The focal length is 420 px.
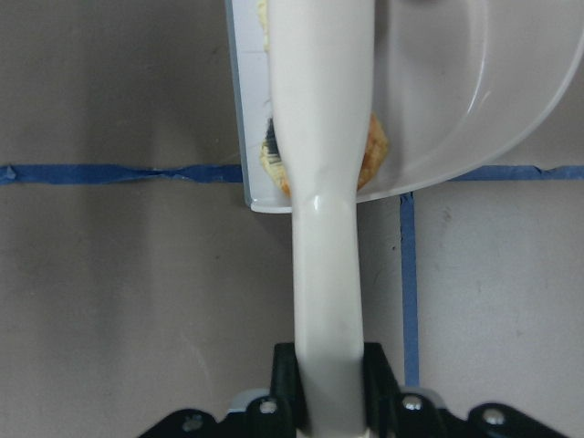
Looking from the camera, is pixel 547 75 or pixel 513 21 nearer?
pixel 547 75

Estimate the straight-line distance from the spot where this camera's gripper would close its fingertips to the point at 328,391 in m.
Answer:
0.022

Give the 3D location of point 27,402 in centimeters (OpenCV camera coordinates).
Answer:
(-12.8, 8.8, 20.2)

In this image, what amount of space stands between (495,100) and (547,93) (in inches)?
1.38

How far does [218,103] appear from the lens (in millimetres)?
226

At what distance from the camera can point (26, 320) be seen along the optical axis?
202 millimetres

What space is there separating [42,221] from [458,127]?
0.233m

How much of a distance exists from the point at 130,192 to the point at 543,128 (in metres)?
0.269

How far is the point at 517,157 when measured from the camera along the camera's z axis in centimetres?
28.4

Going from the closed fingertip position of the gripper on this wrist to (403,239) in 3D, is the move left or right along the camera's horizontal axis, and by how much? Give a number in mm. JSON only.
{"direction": "right", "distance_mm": 55}

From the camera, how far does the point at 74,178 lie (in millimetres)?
208

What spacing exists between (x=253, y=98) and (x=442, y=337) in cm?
18.4

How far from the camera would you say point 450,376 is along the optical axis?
0.878 feet

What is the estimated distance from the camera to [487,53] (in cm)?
25.1

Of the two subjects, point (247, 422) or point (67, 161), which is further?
point (67, 161)

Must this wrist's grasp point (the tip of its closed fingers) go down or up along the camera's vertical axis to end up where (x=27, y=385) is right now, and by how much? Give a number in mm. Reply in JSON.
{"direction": "down", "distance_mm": 22}

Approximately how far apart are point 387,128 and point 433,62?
5.0 cm

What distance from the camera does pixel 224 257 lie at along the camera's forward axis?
0.229m

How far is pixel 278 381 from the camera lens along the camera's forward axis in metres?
0.129

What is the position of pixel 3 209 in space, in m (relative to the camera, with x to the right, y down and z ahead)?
(-0.138, -0.005, 0.200)

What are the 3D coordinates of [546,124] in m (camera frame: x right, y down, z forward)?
(0.173, -0.066, 0.290)

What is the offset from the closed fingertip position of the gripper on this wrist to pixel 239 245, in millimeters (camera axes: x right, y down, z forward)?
(-42, -44, 71)

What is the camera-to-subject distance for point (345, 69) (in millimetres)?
153

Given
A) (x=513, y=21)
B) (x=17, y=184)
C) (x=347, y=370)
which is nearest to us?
(x=347, y=370)

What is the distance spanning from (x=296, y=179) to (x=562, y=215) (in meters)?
0.234

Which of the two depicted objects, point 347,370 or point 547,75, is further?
point 547,75

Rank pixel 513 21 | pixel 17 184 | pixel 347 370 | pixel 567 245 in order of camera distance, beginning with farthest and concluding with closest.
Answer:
1. pixel 567 245
2. pixel 513 21
3. pixel 17 184
4. pixel 347 370
